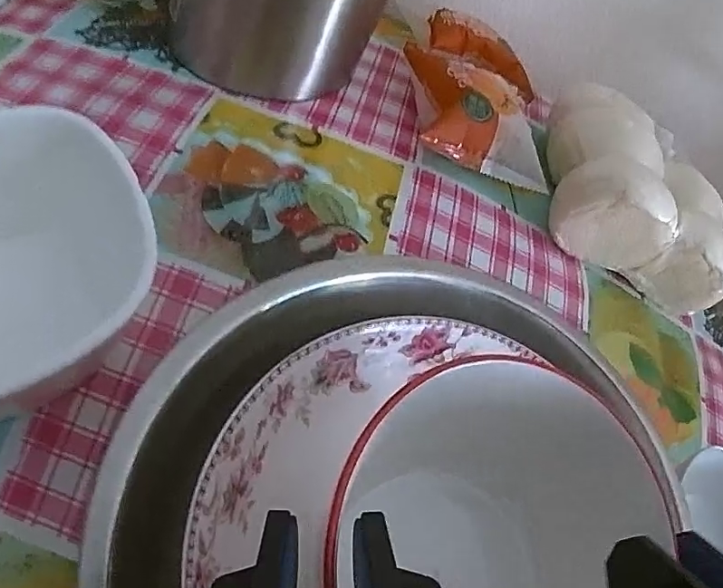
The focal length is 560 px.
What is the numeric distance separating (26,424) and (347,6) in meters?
0.252

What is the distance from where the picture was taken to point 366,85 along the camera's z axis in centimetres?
35.0

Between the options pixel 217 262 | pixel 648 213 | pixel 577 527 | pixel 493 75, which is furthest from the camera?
pixel 493 75

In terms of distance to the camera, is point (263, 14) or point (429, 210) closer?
point (263, 14)

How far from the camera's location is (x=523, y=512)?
153 millimetres

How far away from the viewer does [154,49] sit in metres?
0.301

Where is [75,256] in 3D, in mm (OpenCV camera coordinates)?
(-111, -18, 198)

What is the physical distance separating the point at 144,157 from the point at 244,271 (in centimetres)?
7.9

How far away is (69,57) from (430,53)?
21.9 centimetres

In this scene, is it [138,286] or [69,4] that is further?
[69,4]

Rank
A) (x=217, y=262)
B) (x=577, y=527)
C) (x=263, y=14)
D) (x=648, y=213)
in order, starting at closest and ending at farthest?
(x=577, y=527) < (x=217, y=262) < (x=263, y=14) < (x=648, y=213)

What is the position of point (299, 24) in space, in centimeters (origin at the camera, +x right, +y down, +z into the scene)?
(-3.0, -14.5, 27.2)

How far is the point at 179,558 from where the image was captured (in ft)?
0.416

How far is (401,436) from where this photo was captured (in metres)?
0.142

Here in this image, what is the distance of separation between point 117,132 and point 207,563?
0.692 feet

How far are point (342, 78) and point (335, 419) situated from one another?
22.7cm

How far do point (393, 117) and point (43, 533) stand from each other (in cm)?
29.7

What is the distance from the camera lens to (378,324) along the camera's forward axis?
189 mm

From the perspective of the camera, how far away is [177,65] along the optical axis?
0.301 meters

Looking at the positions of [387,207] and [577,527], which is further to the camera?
[387,207]

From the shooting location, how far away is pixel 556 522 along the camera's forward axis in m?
0.150

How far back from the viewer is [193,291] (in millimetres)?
228

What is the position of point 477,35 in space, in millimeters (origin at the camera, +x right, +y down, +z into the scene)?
(82, -182, 354)
